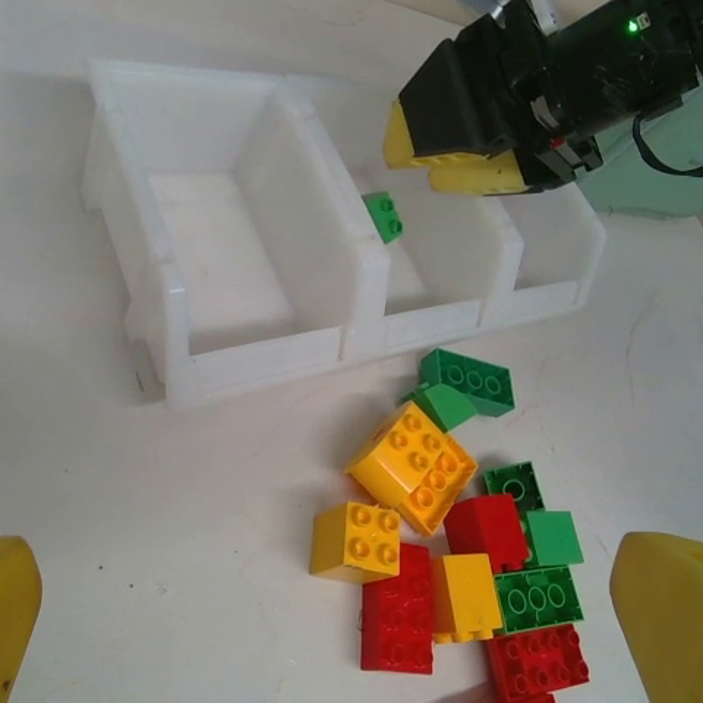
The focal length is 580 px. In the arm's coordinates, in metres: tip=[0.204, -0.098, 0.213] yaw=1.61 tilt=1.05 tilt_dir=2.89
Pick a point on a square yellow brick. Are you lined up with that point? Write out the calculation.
Square yellow brick: pixel (403, 450)
Going straight down, the gripper lands at: (116, 641)
Error right in the picture ≈ 0.131 m
Error up in the picture ≈ 0.095 m
Picture right, in the arm's axes = (cos(yaw), sin(yaw)) = (cos(1.61), sin(1.61)) = (-0.039, 0.999)
Picture up, in the arm's axes = (-sin(yaw), cos(yaw)) = (-0.999, -0.039)
Move = error right × picture right + error up × picture up = 0.131 × (-0.039, 0.999) + 0.095 × (-0.999, -0.039) = (-0.100, 0.127) m
Goal = tip + move = (0.204, -0.098) + (-0.100, 0.127) = (0.104, 0.029) m
Length of the move = √((-0.100)² + 0.127²) = 0.162 m
Lined up (within 0.02 m)? 0.162 ≥ 0.02, so no
